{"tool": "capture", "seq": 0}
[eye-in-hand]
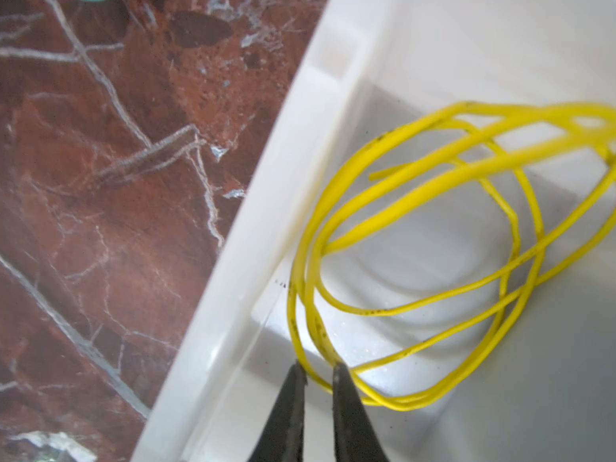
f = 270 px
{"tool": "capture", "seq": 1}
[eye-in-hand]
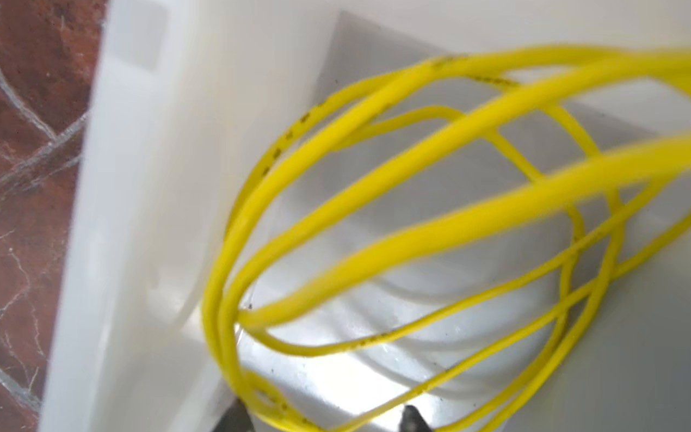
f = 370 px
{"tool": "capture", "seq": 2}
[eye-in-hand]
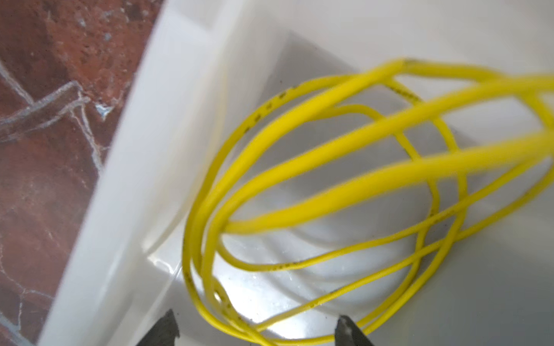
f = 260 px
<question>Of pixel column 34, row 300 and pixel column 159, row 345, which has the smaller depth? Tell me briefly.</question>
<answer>Pixel column 159, row 345, by the look of it.</answer>
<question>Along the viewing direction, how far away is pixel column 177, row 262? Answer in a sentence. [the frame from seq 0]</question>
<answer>It's roughly 141 mm from the lens.</answer>
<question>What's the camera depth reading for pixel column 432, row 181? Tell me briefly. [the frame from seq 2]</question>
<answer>Close to 120 mm.</answer>
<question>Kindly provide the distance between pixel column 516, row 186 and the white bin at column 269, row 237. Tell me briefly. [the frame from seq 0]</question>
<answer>Best guess: 118 mm.</answer>
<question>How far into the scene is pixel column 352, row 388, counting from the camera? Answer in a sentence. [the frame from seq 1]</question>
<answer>Pixel column 352, row 388 sits about 134 mm away.</answer>
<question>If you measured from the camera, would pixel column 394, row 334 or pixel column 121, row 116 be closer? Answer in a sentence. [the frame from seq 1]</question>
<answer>Pixel column 121, row 116 is closest.</answer>
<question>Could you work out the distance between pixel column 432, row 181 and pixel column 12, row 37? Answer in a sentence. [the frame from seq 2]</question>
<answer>They're about 196 mm apart.</answer>
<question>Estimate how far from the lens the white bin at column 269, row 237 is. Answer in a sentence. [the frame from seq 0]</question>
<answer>It's about 52 mm away.</answer>
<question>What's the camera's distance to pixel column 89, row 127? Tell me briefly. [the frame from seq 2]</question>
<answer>114 mm.</answer>
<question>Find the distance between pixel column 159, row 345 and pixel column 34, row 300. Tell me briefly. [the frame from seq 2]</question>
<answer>Around 110 mm.</answer>
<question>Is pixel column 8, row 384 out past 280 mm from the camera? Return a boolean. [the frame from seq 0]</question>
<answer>False</answer>
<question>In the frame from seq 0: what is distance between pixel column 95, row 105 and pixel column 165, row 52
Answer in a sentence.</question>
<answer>The distance is about 43 mm.</answer>
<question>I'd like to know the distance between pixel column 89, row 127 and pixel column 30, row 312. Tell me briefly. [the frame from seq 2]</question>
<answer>Close to 106 mm.</answer>
